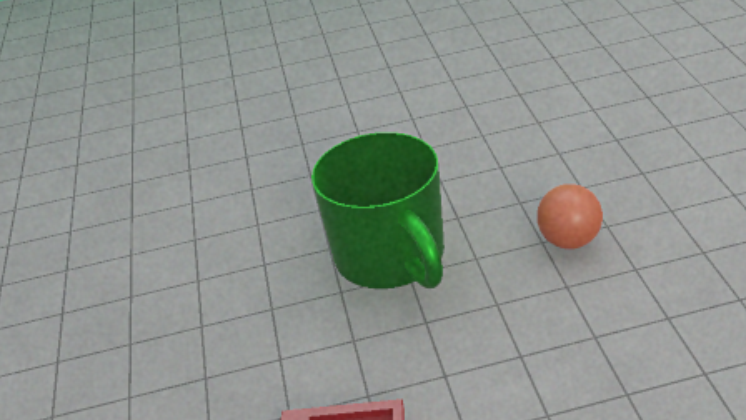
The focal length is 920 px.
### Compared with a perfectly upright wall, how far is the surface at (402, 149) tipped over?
2 degrees

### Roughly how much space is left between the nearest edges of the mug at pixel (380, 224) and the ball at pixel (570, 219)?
2.3 in

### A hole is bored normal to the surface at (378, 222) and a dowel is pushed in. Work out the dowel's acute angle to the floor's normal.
88 degrees

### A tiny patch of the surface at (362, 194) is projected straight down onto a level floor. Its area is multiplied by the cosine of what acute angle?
88 degrees

